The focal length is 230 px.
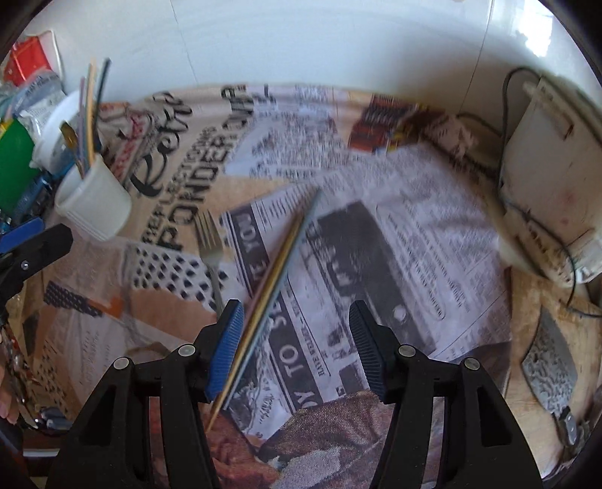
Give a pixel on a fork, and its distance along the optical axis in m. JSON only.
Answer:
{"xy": [210, 241], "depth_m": 0.233}

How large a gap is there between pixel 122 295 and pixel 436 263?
345 mm

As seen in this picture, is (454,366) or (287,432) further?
(287,432)

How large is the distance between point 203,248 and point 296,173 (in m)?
0.14

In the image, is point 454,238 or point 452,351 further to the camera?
point 454,238

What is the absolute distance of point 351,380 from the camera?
167 millimetres

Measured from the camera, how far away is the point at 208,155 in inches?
11.53

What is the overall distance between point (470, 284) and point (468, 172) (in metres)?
0.18

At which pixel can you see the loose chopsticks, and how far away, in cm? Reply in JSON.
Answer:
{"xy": [278, 271], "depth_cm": 21.0}

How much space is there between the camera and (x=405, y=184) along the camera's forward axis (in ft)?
0.82

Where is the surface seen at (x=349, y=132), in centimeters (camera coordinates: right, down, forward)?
(7.8, -16.4, 29.5)

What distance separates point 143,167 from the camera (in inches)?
11.89

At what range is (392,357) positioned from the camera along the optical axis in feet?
0.24

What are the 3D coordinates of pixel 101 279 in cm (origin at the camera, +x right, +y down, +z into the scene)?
(-24.9, 4.0, 22.2)

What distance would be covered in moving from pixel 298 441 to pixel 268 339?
0.10m

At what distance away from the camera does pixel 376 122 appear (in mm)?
304

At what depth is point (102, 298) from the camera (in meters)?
0.21

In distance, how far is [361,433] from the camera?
0.475 ft

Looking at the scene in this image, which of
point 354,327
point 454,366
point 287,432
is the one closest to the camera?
point 454,366
